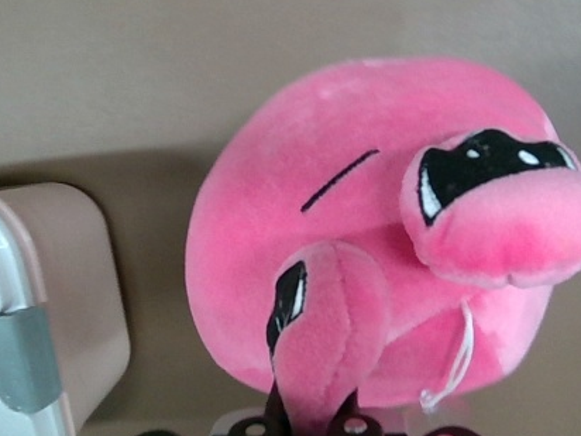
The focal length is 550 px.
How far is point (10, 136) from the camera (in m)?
0.480
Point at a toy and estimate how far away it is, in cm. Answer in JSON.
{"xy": [389, 222], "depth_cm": 18.3}
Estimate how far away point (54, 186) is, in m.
0.430
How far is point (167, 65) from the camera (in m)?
0.455
